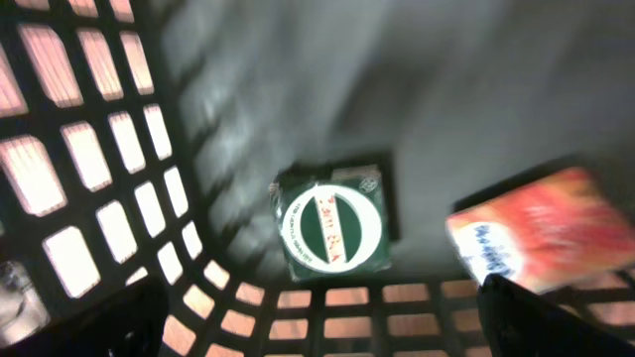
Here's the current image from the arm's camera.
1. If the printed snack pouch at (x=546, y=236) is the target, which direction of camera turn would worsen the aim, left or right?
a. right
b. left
b
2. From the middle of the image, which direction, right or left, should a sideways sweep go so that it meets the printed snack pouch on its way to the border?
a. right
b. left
a
